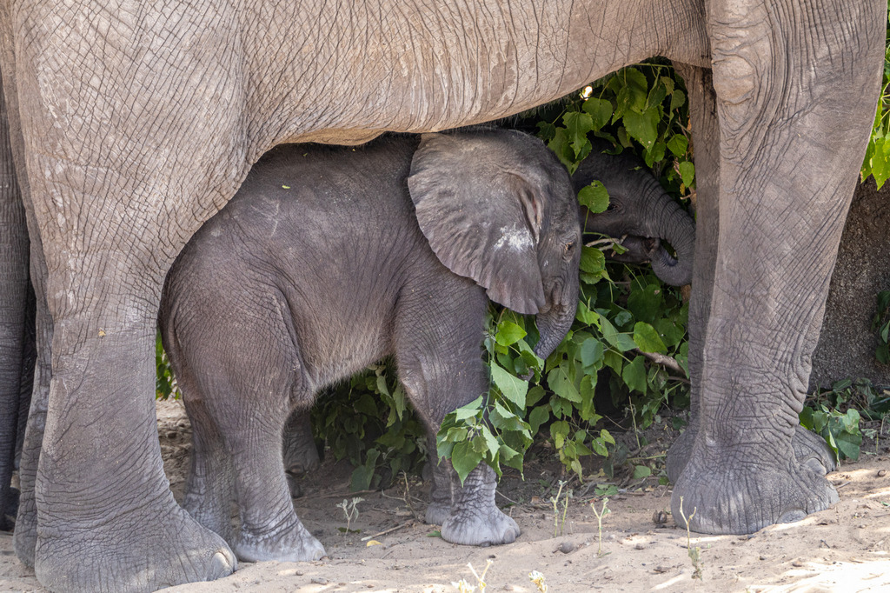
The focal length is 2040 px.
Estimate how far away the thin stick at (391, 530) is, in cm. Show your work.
Endpoints: (361, 541), (414, 521)
Real size ≈ 23.3 cm
Apparent size = √((414 - 361)² + (541 - 521)²) = 57 px
Distance = focal length × real size / apparent size = 2040 × 23.3 / 57 = 833.9 cm
